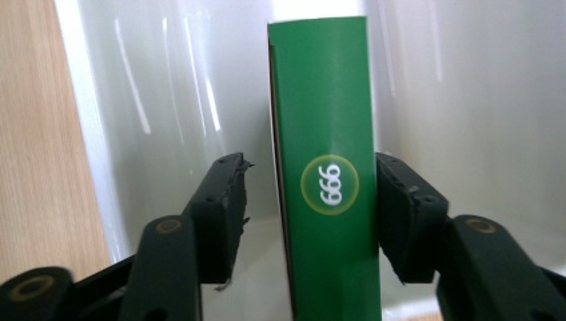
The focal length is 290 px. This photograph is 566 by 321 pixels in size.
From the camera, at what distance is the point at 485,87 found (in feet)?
0.740

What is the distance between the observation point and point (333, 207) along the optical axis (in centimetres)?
7.7

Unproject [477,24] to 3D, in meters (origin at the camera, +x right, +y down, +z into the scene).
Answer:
(0.151, -0.105, 0.223)

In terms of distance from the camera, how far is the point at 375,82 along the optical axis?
0.225 meters

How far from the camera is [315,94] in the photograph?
0.240ft

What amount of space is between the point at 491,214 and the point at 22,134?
0.371 meters

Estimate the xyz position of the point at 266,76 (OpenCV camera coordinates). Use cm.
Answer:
(-1.2, -6.3, 22.0)

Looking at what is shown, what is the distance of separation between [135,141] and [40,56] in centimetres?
9.2

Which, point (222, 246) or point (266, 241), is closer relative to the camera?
point (222, 246)

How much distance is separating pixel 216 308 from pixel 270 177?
0.371 ft

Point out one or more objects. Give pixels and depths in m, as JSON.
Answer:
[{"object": "green box", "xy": [326, 194], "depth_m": 0.077}]

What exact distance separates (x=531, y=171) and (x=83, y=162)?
0.347 metres

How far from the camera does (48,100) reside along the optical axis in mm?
213

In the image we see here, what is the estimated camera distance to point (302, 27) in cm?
7.1

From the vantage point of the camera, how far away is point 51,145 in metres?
0.215

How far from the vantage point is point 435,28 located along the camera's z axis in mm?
225
